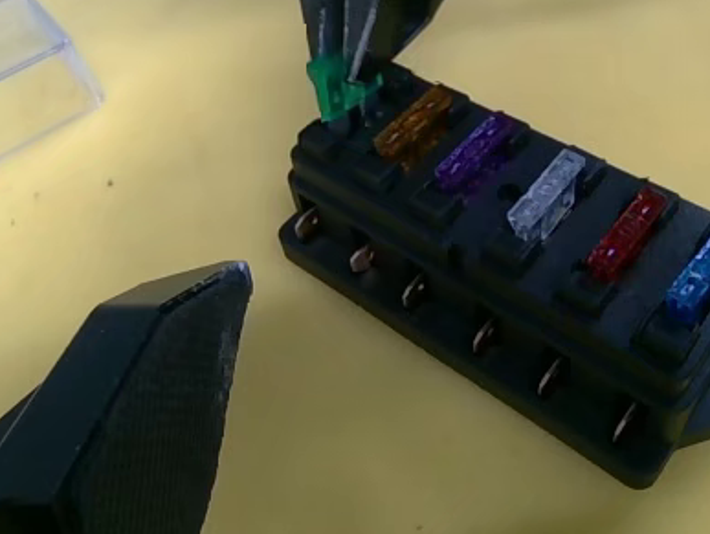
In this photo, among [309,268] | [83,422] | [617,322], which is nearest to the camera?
[83,422]

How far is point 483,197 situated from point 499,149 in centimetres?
1.2

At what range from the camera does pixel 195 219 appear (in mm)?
184

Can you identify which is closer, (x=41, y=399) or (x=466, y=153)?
(x=41, y=399)

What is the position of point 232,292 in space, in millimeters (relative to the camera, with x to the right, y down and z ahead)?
(-16, 3, 97)

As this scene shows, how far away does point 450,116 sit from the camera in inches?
5.93

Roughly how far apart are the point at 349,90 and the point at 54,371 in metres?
0.092

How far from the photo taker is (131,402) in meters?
0.069

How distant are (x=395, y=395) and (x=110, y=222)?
0.086 metres

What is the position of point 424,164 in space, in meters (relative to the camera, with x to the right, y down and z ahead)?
(0.014, -0.021, 0.148)

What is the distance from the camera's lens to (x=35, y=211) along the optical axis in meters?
0.192

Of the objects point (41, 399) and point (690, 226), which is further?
point (690, 226)

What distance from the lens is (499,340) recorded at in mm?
145

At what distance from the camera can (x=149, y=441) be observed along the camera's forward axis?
7.3 centimetres

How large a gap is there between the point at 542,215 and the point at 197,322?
0.233ft

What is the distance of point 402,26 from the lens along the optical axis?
13.9 centimetres

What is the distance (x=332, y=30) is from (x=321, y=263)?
0.169ft

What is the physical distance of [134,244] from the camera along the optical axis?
0.182 metres

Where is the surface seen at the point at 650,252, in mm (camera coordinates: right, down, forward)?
(54, -3, 129)

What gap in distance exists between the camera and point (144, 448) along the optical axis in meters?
0.071

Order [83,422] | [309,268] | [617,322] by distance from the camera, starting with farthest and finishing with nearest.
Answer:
[309,268] > [617,322] > [83,422]

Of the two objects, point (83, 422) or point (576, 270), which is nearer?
point (83, 422)

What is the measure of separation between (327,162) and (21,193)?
93 millimetres
